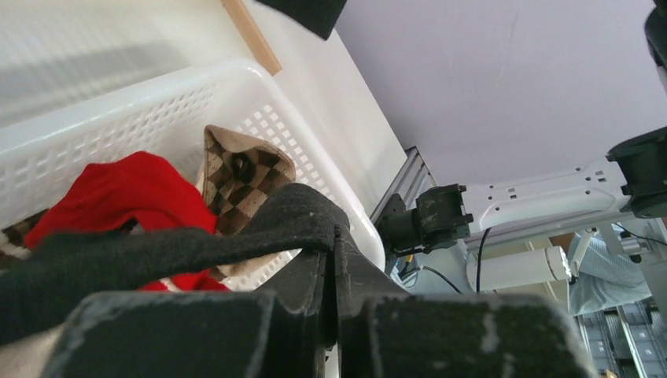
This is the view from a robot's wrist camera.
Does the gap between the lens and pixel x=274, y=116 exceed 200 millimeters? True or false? true
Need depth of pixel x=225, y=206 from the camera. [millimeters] Around 300 millimeters.
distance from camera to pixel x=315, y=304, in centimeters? Maybe 6.8 centimeters.
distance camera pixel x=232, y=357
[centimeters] Roughly 3.0 centimeters from the viewpoint.
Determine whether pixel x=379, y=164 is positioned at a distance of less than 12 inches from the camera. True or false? false
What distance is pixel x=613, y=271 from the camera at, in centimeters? 126.6 centimeters or so.
